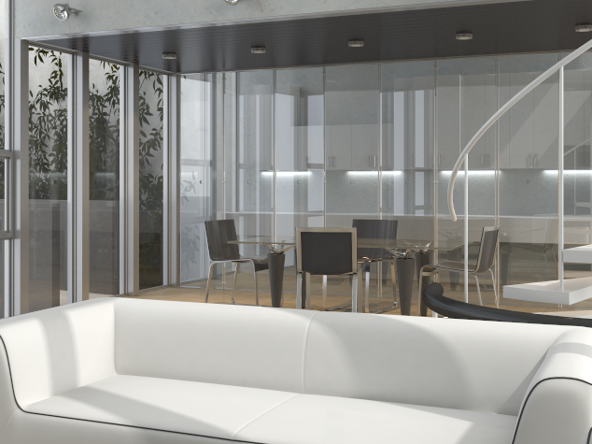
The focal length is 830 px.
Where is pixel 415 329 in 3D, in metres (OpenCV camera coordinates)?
(0.52, 0.46, 3.60)

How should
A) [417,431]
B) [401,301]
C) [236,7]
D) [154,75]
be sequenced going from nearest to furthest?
[417,431] → [236,7] → [401,301] → [154,75]

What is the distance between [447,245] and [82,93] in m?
4.15

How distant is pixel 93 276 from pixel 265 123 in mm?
2676

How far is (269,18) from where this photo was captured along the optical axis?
22.5ft

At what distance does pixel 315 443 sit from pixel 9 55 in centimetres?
615

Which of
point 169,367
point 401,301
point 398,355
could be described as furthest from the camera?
point 401,301

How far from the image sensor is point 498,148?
886cm

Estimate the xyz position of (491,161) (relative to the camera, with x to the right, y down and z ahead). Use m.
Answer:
(2.12, -0.66, 8.89)

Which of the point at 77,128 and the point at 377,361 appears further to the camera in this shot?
the point at 77,128

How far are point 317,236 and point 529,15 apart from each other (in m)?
2.60

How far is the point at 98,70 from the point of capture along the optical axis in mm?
9189

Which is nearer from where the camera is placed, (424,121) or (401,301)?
(401,301)

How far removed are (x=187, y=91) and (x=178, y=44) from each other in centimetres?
219

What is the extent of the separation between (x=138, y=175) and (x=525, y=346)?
7018 mm

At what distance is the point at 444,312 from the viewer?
4339mm

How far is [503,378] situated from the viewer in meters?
3.39

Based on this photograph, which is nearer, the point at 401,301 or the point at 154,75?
the point at 401,301

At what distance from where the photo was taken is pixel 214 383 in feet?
13.0

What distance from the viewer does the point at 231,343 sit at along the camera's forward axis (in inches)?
154

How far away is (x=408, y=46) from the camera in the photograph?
8266 millimetres

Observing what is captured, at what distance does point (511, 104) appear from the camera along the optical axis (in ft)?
13.3

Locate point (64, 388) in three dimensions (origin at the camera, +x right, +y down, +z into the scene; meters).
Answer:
(-1.04, 0.75, 3.83)
